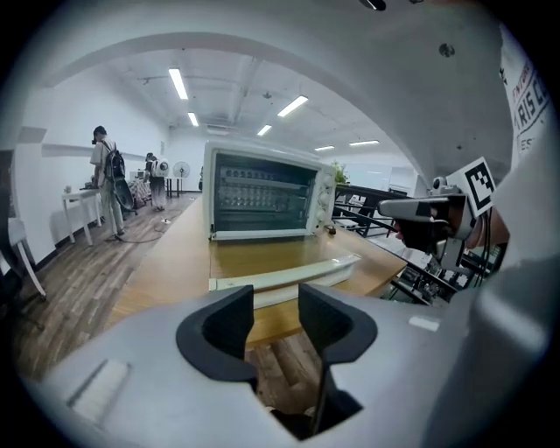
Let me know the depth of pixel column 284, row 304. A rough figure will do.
8 in.
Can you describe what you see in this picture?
A black two-fingered gripper points at a white toaster oven on a wooden table in a bright room, with people standing in the background on the left and a robot arm on the right.
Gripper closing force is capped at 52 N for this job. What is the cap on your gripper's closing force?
My gripper's closing force is capped at 52 N.
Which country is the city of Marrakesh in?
Morocco
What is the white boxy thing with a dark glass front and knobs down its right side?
It is a toaster oven.
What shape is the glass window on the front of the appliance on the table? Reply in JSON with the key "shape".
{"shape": "rectangular"}
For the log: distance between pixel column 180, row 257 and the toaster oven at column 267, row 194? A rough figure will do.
12 in.
